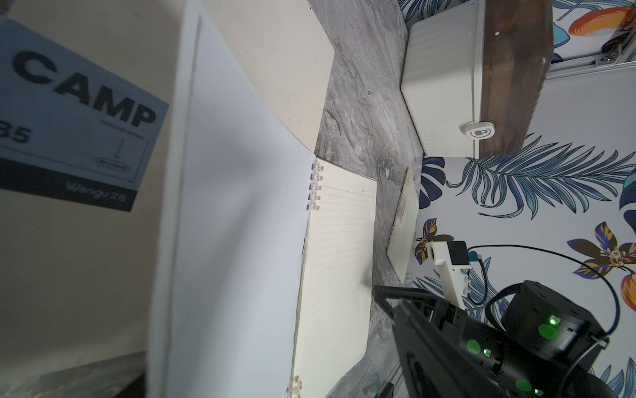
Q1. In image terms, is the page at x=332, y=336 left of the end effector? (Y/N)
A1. N

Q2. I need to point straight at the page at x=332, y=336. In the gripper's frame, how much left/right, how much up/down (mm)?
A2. right 24 mm / down 196 mm

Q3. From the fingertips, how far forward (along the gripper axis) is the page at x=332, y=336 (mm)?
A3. 110 mm

